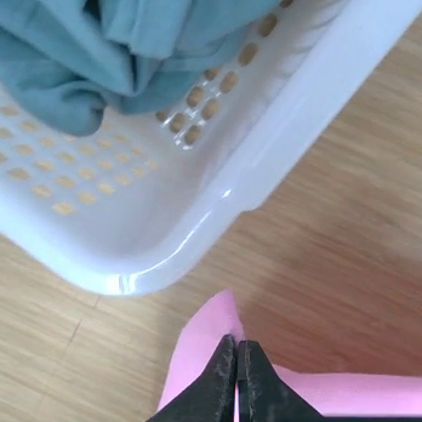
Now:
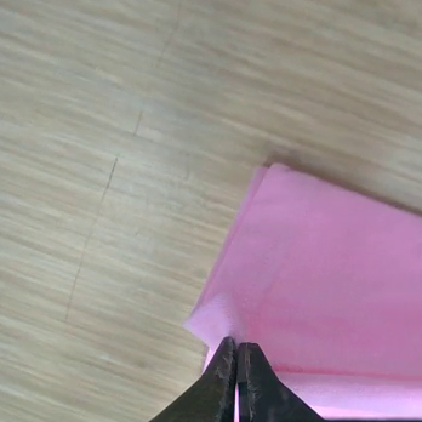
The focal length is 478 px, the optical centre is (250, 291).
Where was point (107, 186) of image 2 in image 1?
[70, 340]
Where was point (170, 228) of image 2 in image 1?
[116, 376]
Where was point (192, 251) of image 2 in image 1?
[131, 395]
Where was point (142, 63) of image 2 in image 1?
hidden
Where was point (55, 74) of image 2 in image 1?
hidden
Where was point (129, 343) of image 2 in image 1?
out of view
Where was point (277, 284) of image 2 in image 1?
out of view
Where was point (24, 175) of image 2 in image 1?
[7, 323]
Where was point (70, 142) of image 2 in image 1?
[45, 306]
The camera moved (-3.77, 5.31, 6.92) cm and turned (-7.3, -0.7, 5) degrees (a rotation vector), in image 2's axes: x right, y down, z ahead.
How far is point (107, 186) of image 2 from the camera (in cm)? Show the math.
In image 1: (70, 340)
Lens distortion: small
Without the rotation = (70, 340) rotated by (7.3, 0.7, -5) degrees = (80, 294)
Parallax in y = 294 - 186 = 108 px
Pixels from centre = 294 - 291 = 3 px
Depth = (focal length * move down - pixels from centre * move ahead) / parallax = (478 * 5.31 - 3 * 6.92) / 108 = (2538.18 - 20.76) / 108 = 2517.42 / 108 = 23.3 cm
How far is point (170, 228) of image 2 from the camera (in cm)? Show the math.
In image 1: (116, 376)
Lens distortion: small
Without the rotation = (116, 376) rotated by (7.3, 0.7, -5) degrees = (129, 325)
Parallax in y = 325 - 228 = 97 px
Pixels from centre = 325 - 291 = 34 px
Depth = (focal length * move down - pixels from centre * move ahead) / parallax = (478 * 5.31 - 34 * 6.92) / 97 = (2538.18 - 235.28) / 97 = 2302.9 / 97 = 23.7 cm
